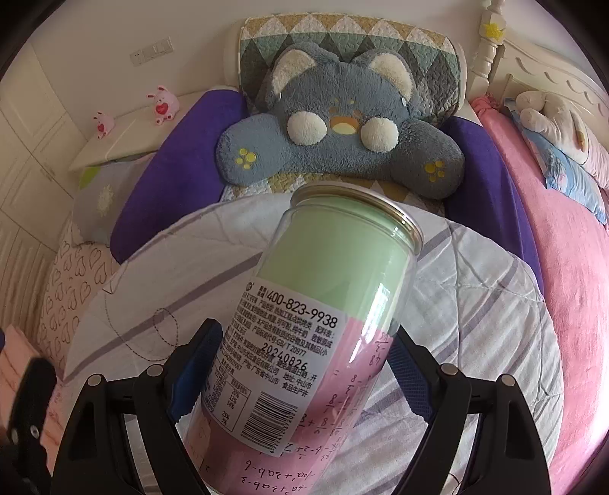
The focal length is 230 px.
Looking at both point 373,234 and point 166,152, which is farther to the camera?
point 166,152

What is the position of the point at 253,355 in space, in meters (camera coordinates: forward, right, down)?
(0.074, -0.016, 0.032)

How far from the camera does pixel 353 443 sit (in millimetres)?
113

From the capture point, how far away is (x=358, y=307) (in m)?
0.075

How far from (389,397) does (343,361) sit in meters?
0.086

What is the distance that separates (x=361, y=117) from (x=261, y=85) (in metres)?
0.329

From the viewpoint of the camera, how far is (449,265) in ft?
0.507

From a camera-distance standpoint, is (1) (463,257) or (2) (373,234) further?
(1) (463,257)

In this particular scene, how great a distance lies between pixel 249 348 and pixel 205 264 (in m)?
0.109

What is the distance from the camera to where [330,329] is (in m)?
0.072

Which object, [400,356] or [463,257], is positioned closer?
[400,356]

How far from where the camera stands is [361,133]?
49.5 centimetres

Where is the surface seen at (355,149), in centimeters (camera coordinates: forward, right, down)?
(52.5, 13.8, -27.7)

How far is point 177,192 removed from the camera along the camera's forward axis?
0.435m

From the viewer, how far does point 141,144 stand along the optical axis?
678mm

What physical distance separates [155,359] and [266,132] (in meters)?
0.549

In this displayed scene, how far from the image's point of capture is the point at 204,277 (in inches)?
6.39

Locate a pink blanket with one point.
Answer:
[563, 266]
